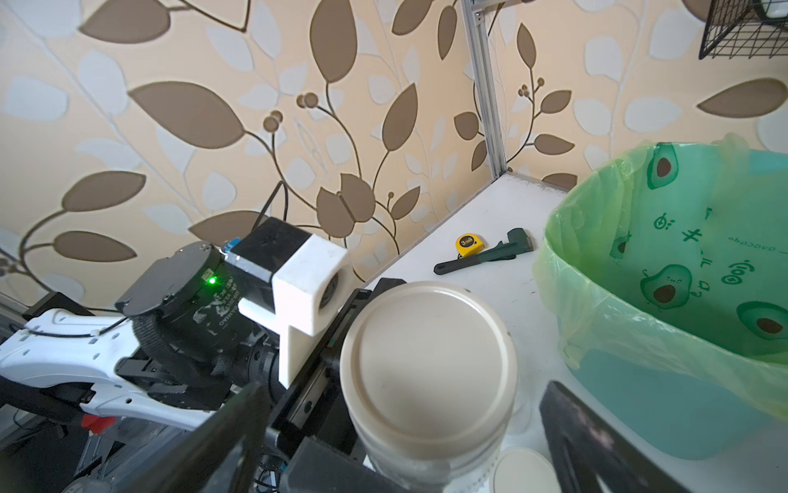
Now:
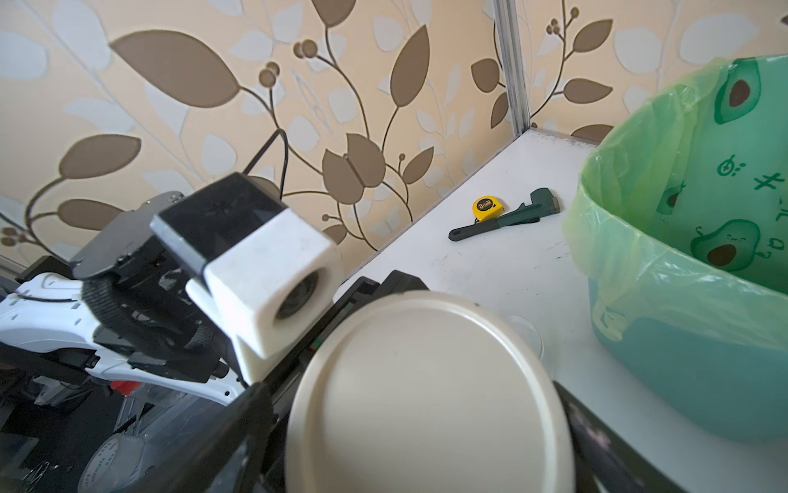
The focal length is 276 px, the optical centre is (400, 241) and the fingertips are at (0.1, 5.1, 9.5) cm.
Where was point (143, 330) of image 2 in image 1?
[178, 358]
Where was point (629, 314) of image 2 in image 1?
[583, 346]
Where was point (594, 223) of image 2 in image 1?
[555, 270]
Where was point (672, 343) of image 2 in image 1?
[621, 370]
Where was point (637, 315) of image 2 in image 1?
[589, 347]
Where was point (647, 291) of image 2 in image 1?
[596, 328]
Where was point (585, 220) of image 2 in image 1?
[549, 266]
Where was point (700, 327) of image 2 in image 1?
[636, 357]
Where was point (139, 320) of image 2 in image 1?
[174, 349]
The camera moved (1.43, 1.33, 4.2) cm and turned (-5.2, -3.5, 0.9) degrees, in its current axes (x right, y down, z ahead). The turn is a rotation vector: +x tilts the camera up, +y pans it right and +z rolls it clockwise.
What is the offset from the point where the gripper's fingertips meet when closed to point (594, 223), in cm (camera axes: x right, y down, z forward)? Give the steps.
In image 1: (555, 270)
Lens distortion: small, but non-square pixels can throw off triangulation
Depth by eye ≈ 22.0 cm
Right of the camera = (x − centre x) × depth ÷ focal length = (594 − 400) × 22.0 ÷ 276 = 15.5 cm
Down from the camera = (y − centre y) × depth ÷ focal length = (223 − 241) × 22.0 ÷ 276 = -1.4 cm
From the fingertips = (right, down, depth) − fingertips = (15.5, -1.4, 22.0) − (0.1, 5.1, 9.5) = (15.4, -6.5, 12.5) cm
Would the fingertips close on that exact spot? no
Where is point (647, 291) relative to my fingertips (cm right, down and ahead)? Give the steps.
In image 1: (596, 328)
Lens distortion: small
With the camera's turn undone = (596, 328) rotated by (5.2, 3.5, -0.9) degrees = (619, 301)
Parallax in x = 619 − 647 = -28 px
Pixels from centre = 619 − 400 = 219 px
Depth = (focal length × move right − pixels from centre × move ahead) ÷ parallax = (276 × 1.43 − 219 × 4.2) ÷ (-28) = (394.68 − 919.8) ÷ (-28) = -525.12 ÷ (-28) = 18.8 cm
Right of the camera ≈ 16.8 cm
Down from the camera ≈ 3.2 cm
From the fingertips = (right, down, depth) − fingertips = (16.8, 3.2, 18.8) − (0.1, 5.1, 9.5) = (16.7, -1.9, 9.3) cm
Would the fingertips close on that exact spot? no
